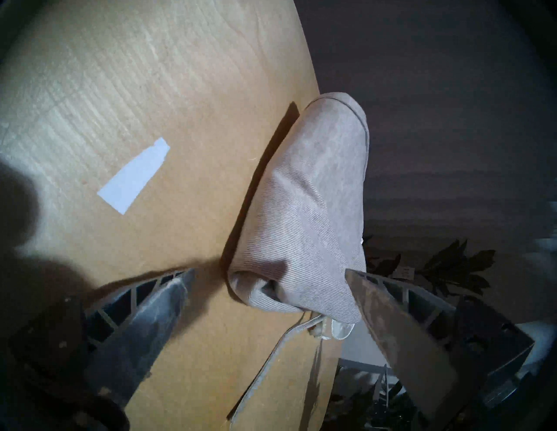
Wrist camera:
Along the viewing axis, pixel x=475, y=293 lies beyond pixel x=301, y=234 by 33.4 in.
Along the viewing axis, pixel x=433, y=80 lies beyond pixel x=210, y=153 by 20.6 in.
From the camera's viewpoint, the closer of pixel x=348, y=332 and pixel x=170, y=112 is pixel x=170, y=112.
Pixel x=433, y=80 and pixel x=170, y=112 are 37.8 in apart.
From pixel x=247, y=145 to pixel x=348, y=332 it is 12.7 in.
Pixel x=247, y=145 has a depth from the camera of 7.0 in.
